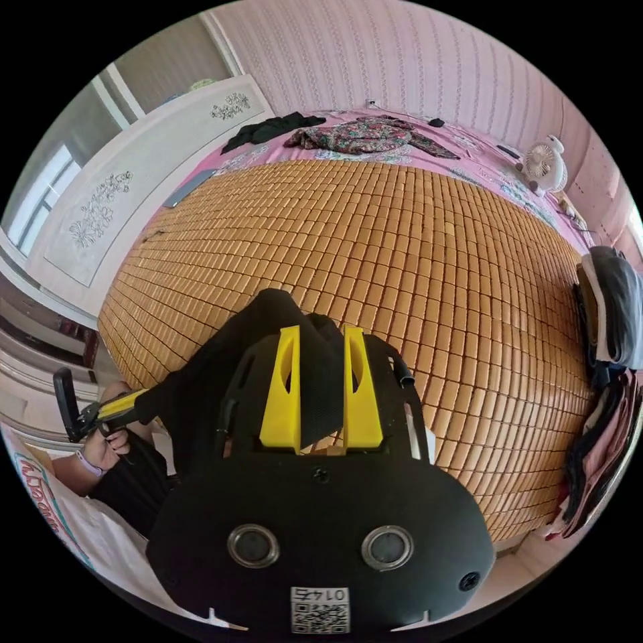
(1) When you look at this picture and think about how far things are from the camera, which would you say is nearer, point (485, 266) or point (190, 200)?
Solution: Point (485, 266)
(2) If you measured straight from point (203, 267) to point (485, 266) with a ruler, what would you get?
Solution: 0.604 m
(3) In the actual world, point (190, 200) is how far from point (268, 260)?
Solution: 0.638 m
